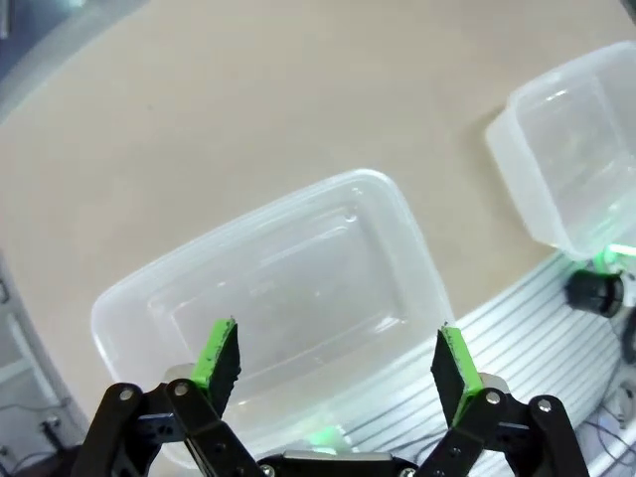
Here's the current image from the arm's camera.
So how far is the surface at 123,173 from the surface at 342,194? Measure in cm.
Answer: The distance is about 27.5 centimeters.
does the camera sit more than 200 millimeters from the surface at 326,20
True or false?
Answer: true
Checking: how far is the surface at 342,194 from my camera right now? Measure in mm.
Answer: The surface at 342,194 sits about 415 millimeters away.
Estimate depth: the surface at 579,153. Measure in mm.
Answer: The surface at 579,153 sits about 427 millimeters away.
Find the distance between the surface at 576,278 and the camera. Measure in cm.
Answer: Estimated at 55.6 centimeters.
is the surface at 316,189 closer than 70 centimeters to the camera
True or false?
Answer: true
